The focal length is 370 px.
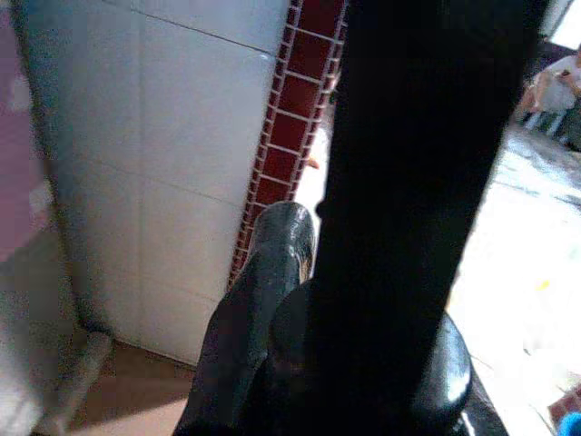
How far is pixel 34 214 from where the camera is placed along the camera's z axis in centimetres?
47.7

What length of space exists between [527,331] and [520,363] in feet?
0.535

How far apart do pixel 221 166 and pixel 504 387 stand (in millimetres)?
1011

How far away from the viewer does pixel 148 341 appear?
0.825m

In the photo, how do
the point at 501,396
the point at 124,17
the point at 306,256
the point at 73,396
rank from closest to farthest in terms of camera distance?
the point at 306,256
the point at 124,17
the point at 73,396
the point at 501,396

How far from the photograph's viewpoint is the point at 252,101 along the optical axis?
47.9 cm

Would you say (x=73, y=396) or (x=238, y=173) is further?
(x=73, y=396)

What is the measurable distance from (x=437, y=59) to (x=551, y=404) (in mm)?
1319

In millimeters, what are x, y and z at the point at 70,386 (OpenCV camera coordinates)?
(-431, 330, 713)

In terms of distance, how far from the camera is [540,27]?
0.034 m

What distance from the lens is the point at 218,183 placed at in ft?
1.835

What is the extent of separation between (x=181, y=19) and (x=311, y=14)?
0.160 m

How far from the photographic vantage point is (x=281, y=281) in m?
0.070

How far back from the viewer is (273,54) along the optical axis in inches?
17.51

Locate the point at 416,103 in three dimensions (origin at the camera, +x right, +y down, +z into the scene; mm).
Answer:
(13, -12, 39)

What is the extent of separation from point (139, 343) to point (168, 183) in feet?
1.477

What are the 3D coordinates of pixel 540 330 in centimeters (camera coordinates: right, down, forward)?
(80.4, 37.1, 119.3)

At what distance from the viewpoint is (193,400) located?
60 millimetres

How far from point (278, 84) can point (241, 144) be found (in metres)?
0.101

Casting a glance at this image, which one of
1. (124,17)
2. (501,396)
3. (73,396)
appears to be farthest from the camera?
(501,396)

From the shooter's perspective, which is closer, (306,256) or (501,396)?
(306,256)

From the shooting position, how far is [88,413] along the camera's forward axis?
0.737m

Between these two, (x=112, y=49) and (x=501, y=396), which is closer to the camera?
(x=112, y=49)
